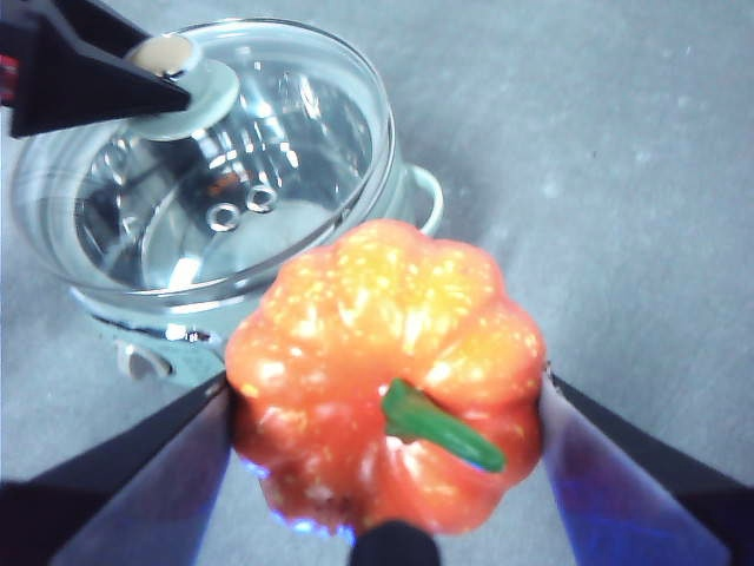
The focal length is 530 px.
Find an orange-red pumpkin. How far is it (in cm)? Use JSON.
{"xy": [390, 376], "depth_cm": 10.8}
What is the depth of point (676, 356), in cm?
38.1
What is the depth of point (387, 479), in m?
0.104
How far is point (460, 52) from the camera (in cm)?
59.4
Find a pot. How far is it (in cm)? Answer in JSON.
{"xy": [178, 320], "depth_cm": 30.0}
